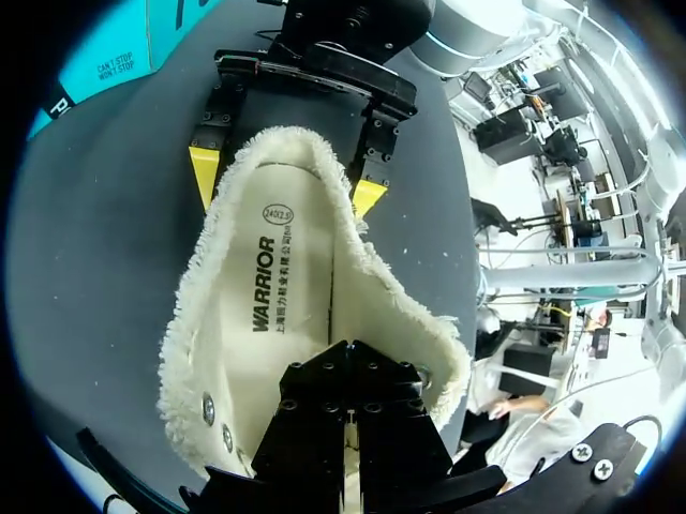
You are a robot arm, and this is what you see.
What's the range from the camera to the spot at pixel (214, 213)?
8.1 cm

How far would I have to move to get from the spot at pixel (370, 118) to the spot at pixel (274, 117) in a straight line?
7.9 cm

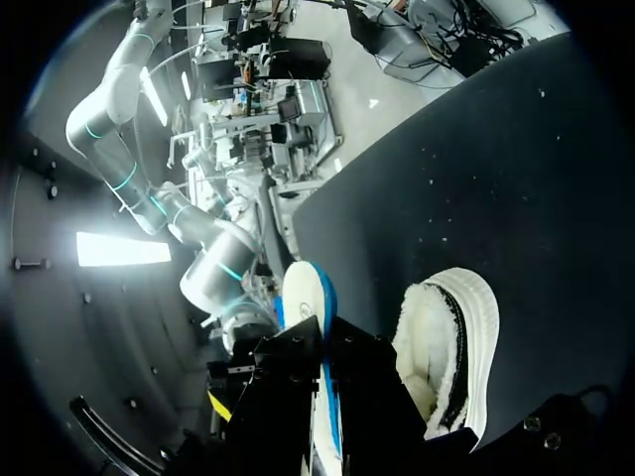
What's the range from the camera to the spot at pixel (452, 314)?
11.2 cm

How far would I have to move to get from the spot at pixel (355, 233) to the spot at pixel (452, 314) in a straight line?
21.2 cm

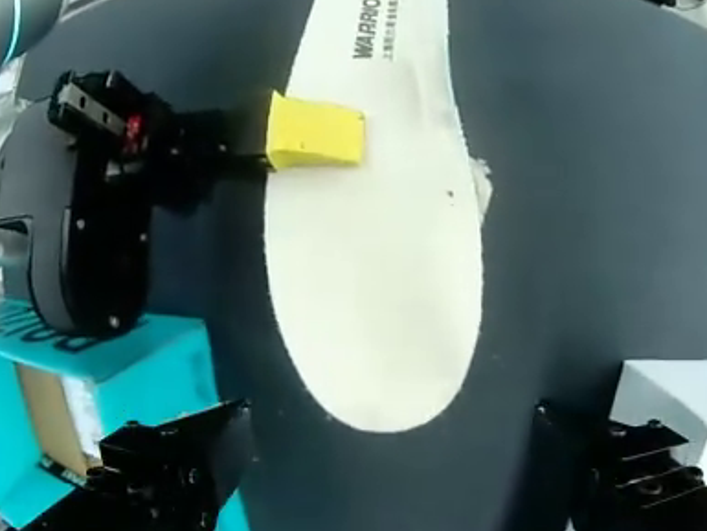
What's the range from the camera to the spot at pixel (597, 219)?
28.5 cm

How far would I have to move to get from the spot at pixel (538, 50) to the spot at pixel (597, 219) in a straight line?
15.9 cm

